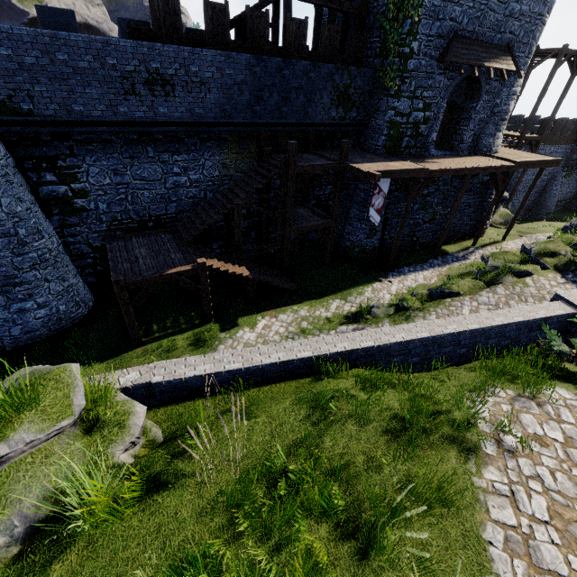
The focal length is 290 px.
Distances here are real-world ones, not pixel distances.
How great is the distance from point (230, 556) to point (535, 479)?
4541 mm

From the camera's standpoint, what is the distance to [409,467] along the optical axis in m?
4.42

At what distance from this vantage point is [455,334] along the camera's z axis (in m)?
7.18

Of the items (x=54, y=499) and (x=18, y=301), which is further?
(x=18, y=301)

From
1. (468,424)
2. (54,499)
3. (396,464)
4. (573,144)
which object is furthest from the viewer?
(573,144)

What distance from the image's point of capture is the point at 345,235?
18625 mm

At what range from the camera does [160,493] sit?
155 inches

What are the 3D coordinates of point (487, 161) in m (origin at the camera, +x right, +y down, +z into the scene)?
(12.25, -7.81, 17.78)

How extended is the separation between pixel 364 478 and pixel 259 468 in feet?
4.94

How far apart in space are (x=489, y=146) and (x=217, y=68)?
58.7 ft

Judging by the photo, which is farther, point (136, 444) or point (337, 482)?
point (136, 444)

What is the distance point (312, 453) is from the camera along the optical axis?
4547 mm

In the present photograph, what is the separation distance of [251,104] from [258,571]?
52.2 ft

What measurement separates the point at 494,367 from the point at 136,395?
760 cm

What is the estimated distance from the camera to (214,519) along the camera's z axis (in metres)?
3.74

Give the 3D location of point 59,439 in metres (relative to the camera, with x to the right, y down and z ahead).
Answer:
(-3.18, 2.10, 4.01)

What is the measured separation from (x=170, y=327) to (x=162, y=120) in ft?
29.1

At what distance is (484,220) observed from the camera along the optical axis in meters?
20.0

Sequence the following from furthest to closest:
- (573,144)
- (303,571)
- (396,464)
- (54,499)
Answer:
(573,144) → (396,464) → (54,499) → (303,571)

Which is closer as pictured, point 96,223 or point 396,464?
point 396,464

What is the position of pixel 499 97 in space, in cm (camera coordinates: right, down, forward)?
(1311, -1182, 1789)

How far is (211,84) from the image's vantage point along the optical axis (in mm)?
12477

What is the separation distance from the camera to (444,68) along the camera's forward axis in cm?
1442
